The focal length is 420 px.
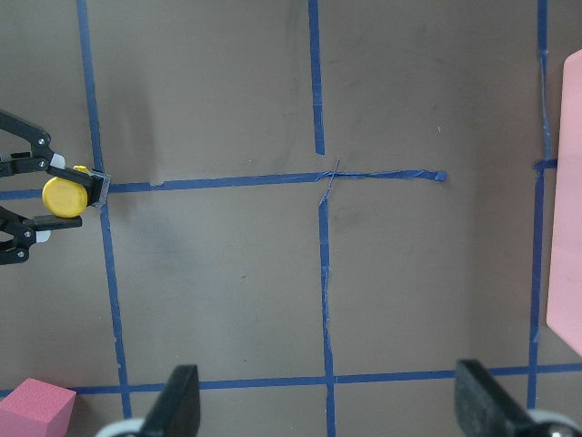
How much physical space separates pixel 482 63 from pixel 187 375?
0.43m

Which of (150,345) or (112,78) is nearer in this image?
(112,78)

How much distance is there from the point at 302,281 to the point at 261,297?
50mm

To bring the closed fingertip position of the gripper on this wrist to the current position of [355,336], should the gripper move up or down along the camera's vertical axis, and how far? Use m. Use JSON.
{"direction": "down", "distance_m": 0.075}

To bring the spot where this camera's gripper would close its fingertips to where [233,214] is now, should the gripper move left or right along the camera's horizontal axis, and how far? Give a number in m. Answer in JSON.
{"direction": "left", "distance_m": 0.077}

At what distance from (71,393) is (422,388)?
410 mm

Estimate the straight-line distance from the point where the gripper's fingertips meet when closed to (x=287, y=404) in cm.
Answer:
37.2

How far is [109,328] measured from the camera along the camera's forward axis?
1.598ft

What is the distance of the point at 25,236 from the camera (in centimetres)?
35.7

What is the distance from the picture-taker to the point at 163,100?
44.8cm

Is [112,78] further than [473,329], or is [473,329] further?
[473,329]

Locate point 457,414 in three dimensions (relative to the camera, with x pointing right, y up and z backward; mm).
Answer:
(57, -67, -145)

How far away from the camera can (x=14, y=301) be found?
485 millimetres

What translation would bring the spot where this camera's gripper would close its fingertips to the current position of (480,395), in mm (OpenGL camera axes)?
(44, 6, 36)

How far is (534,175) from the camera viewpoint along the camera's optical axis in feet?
1.48

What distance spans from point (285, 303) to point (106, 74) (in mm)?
314

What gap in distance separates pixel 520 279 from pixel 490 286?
0.111 ft

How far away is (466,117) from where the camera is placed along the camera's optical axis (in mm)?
445

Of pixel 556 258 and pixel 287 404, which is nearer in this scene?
pixel 556 258

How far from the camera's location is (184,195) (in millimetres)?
463

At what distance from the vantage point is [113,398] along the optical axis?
50.0 centimetres

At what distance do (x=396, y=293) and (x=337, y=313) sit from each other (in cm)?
7.0

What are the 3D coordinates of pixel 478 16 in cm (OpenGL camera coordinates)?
(19.1, 20.8, -43.0)

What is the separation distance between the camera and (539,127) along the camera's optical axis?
445mm

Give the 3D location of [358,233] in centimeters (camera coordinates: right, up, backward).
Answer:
(7.3, -1.5, -46.5)
